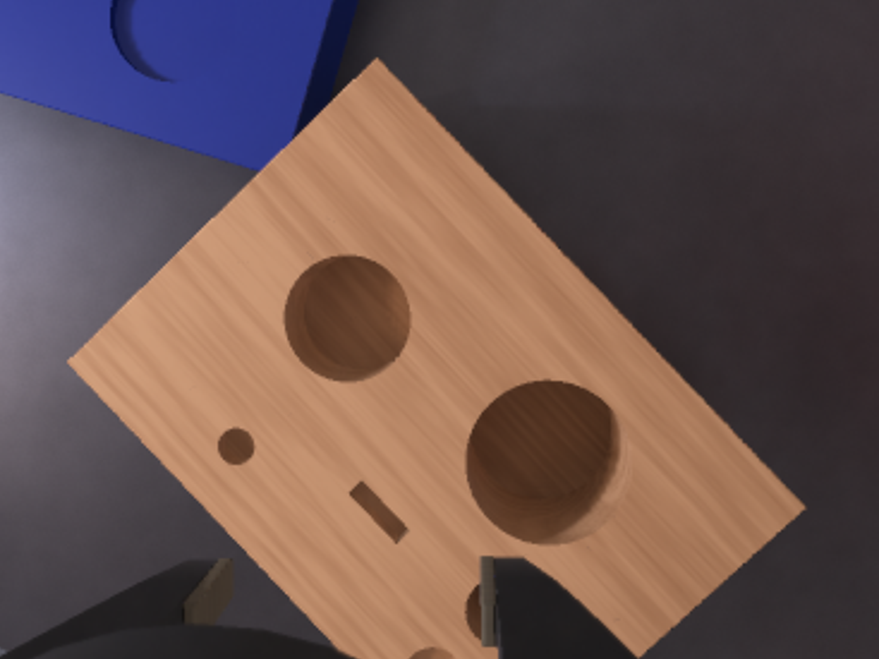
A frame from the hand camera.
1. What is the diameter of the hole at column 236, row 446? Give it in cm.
1.2
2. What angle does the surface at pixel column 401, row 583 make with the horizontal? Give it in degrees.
0
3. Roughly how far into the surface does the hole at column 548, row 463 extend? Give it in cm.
4.6
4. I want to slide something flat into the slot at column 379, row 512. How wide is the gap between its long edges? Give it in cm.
0.6
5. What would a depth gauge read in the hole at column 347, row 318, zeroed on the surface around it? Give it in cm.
2.6
